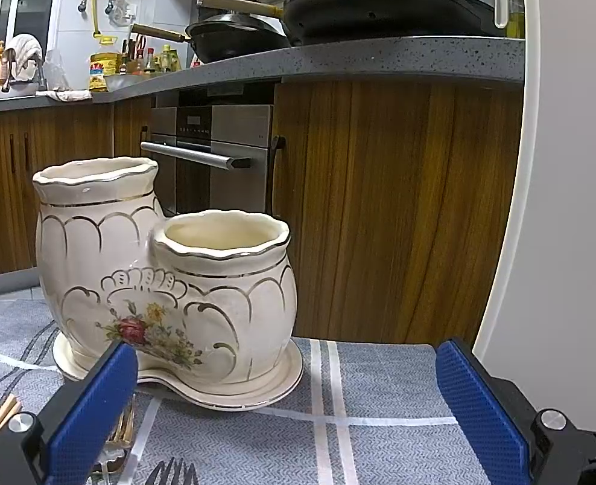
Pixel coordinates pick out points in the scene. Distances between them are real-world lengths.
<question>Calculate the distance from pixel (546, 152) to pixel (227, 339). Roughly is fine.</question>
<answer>241 mm</answer>
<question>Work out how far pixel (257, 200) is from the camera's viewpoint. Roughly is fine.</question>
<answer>665 mm</answer>
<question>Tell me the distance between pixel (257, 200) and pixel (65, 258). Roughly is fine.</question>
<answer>495 mm</answer>
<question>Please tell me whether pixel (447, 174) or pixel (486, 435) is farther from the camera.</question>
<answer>pixel (447, 174)</answer>
